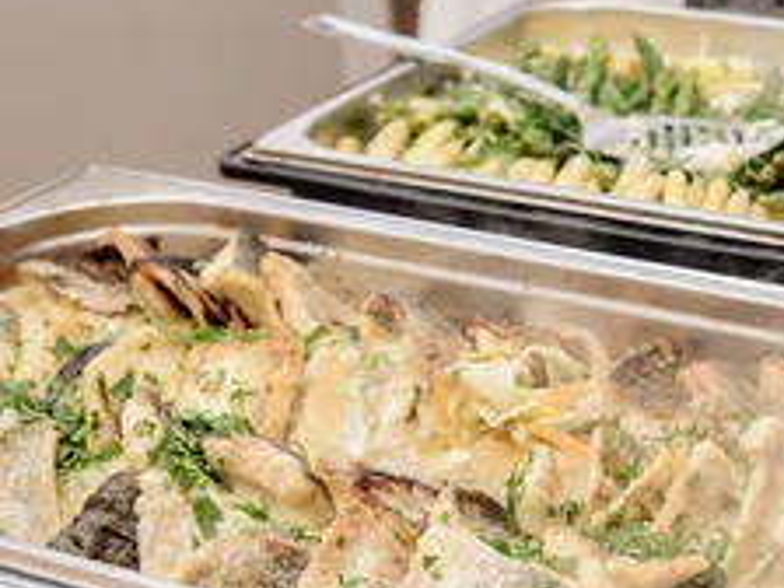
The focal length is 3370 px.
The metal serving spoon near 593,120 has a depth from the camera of 72 in.
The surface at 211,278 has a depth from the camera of 62 in.
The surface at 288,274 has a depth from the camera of 62 in.
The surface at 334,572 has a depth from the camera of 53 in.
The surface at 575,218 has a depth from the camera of 66 in.
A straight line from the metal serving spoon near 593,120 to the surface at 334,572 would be 21 in long.
